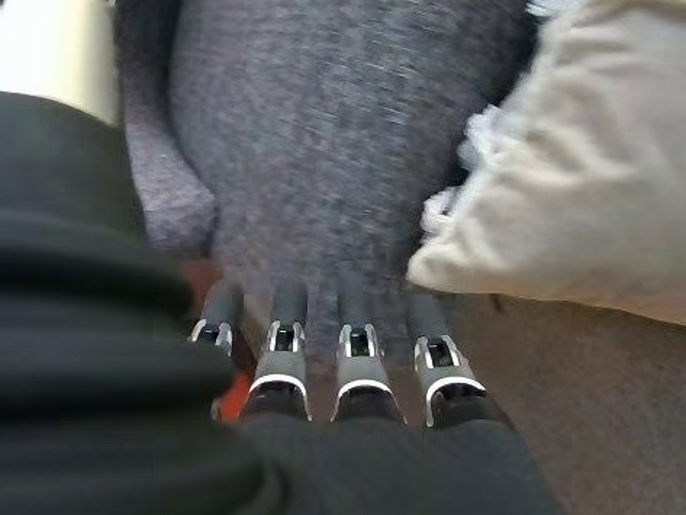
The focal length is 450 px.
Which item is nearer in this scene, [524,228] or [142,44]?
[524,228]

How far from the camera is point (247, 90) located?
39.8cm

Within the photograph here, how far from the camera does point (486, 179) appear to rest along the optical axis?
251 millimetres

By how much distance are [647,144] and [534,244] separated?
6.7cm

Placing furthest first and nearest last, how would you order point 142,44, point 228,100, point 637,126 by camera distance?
point 142,44
point 228,100
point 637,126

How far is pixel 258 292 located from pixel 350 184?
12.2 cm

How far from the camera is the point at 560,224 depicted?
23.8cm

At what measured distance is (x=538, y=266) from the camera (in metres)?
0.253

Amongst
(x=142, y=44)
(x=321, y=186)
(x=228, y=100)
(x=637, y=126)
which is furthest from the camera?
(x=142, y=44)

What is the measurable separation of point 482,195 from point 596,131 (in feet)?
0.196

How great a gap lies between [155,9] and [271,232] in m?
0.517

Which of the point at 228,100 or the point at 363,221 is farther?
the point at 228,100

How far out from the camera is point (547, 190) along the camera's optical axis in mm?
234

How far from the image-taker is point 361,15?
291 mm

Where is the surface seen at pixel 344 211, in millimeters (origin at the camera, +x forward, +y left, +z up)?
(297, -1, 32)

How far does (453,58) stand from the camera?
27.3 cm

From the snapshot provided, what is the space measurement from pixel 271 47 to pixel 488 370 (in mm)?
479

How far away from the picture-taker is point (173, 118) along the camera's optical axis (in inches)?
22.22

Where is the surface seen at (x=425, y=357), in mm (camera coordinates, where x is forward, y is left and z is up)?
(132, -22, -27)

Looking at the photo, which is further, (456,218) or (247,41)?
(247,41)

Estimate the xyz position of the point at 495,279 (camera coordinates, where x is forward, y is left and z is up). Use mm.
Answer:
(264, -84, -10)

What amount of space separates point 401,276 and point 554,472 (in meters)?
0.380

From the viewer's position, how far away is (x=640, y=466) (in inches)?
19.64
